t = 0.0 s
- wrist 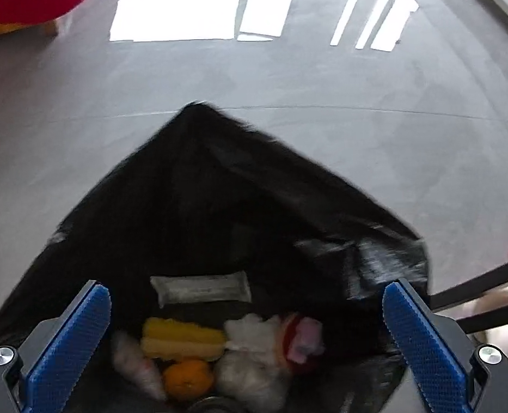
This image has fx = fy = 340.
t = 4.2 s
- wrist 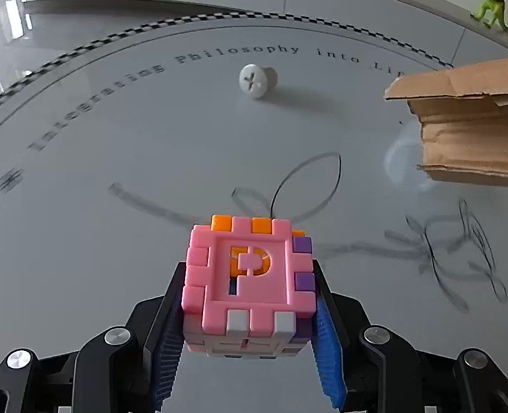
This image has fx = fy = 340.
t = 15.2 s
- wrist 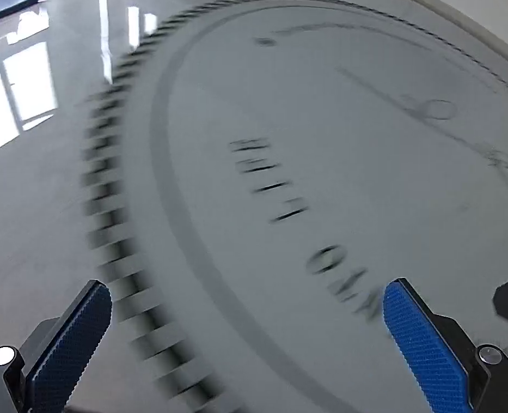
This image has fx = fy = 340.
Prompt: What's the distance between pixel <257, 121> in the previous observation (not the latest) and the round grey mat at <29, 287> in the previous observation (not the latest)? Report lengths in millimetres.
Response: 224

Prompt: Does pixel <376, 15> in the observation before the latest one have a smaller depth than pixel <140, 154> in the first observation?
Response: No.

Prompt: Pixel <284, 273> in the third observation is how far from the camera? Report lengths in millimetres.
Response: 204

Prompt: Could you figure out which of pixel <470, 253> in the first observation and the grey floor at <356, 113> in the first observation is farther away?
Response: grey floor at <356, 113> in the first observation

